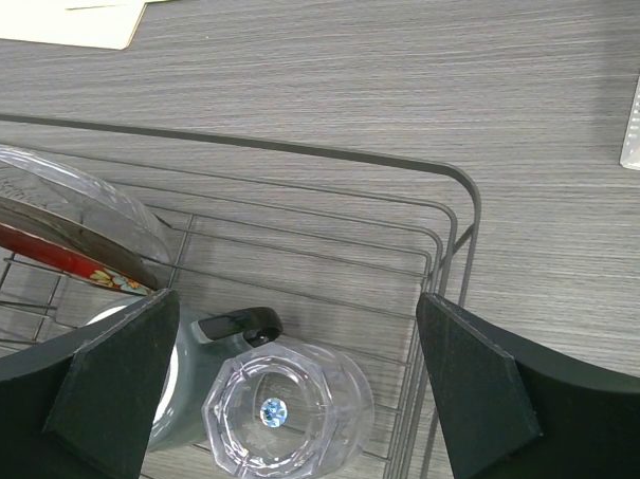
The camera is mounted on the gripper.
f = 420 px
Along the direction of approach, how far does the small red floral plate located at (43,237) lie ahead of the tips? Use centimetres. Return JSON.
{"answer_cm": 6.6}

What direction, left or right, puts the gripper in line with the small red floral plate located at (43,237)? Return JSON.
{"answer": "left"}

